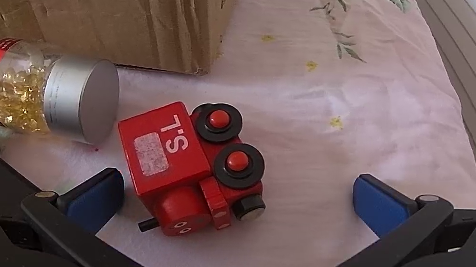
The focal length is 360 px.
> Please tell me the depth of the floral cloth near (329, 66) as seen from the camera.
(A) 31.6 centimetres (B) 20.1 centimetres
(B) 20.1 centimetres
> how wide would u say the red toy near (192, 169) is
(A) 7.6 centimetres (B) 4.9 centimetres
(B) 4.9 centimetres
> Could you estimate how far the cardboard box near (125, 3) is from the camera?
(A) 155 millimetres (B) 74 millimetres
(A) 155 millimetres
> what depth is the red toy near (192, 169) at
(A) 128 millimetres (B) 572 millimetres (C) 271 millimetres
(A) 128 millimetres
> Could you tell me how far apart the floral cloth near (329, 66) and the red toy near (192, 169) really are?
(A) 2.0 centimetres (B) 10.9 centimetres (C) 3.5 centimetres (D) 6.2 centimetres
(B) 10.9 centimetres
